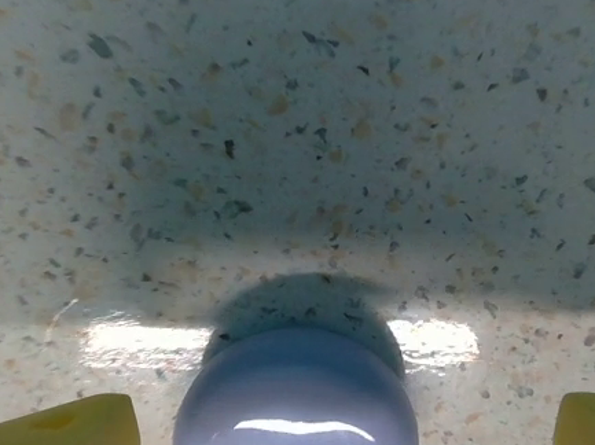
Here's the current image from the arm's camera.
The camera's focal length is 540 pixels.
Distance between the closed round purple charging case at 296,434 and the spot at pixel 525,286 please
5 centimeters
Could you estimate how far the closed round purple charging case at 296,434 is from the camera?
10 centimeters
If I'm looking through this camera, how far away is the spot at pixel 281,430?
10 centimeters
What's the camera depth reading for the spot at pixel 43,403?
12 centimeters
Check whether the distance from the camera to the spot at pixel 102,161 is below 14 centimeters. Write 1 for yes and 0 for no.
1
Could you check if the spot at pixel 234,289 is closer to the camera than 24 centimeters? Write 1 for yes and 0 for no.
1
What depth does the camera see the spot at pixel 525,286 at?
11 centimeters
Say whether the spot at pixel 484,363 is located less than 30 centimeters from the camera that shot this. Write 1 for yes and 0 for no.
1
